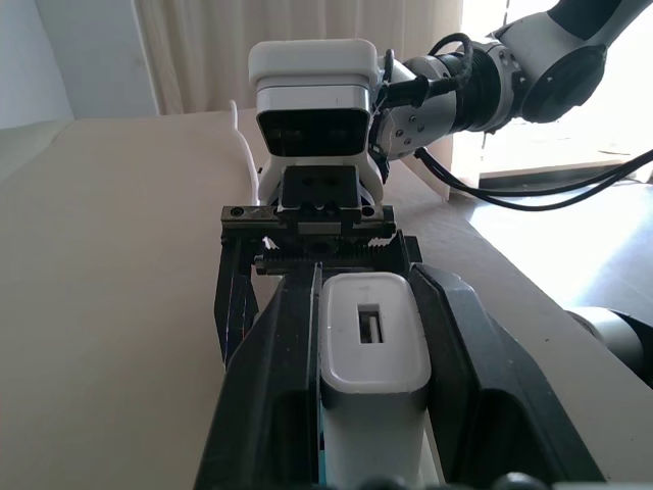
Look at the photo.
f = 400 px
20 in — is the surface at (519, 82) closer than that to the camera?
yes
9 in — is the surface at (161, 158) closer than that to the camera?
no
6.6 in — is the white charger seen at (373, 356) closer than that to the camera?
yes
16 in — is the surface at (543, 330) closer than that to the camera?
yes
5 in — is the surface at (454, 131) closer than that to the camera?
no
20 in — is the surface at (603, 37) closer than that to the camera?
yes
